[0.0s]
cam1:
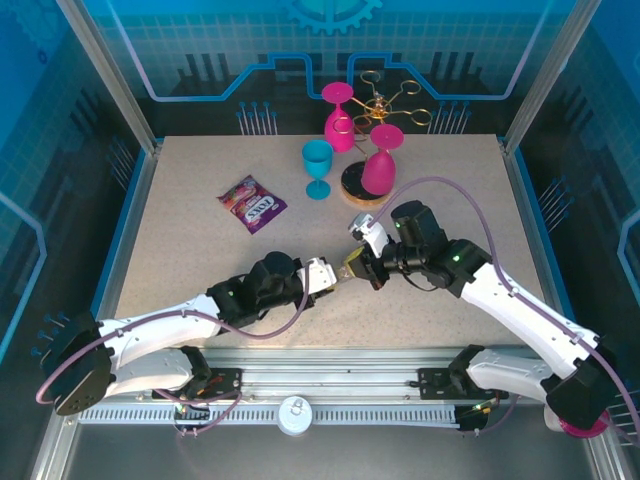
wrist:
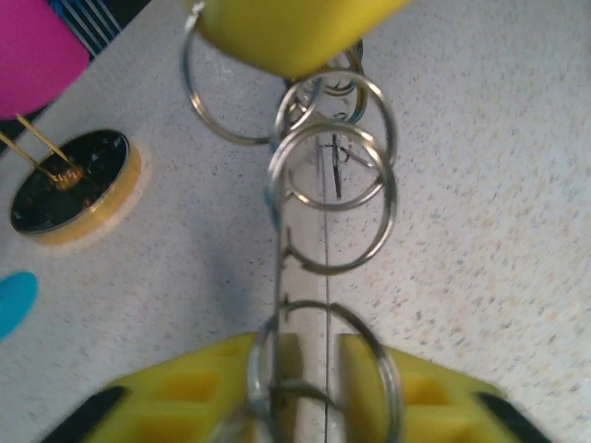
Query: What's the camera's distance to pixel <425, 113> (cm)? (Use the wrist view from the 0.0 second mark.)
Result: 33.2
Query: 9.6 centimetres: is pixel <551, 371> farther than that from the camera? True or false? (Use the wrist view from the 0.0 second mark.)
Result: true
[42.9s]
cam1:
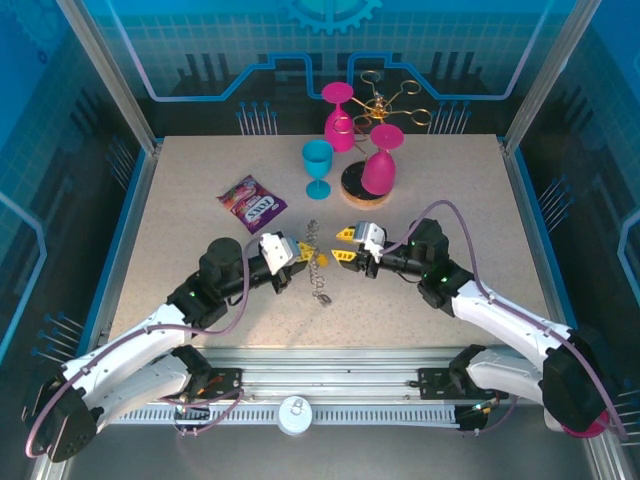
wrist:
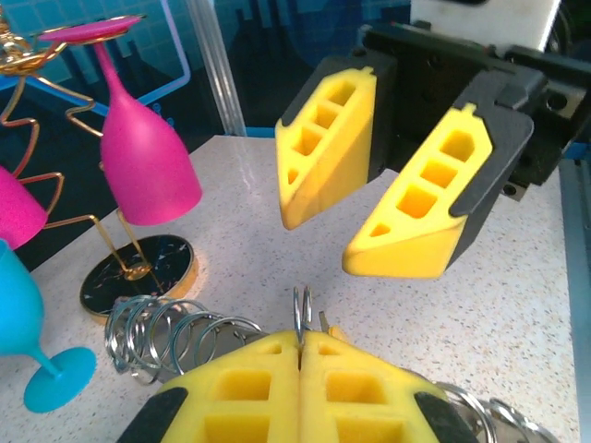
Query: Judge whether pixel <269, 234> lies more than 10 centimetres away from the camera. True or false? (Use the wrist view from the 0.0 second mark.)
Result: true
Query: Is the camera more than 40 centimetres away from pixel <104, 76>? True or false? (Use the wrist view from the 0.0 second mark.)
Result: true
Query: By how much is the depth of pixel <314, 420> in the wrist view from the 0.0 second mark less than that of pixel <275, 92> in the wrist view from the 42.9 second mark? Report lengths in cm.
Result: 60.0
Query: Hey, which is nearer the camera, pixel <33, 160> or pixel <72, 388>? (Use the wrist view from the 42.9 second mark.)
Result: pixel <72, 388>
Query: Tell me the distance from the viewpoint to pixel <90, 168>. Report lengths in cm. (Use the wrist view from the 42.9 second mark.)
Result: 62.5
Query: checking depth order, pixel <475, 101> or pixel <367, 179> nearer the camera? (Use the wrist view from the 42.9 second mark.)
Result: pixel <475, 101>
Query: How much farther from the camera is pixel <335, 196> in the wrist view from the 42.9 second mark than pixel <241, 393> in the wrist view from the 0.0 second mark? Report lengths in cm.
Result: 8.9
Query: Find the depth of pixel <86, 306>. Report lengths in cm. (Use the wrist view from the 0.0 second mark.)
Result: 32.2
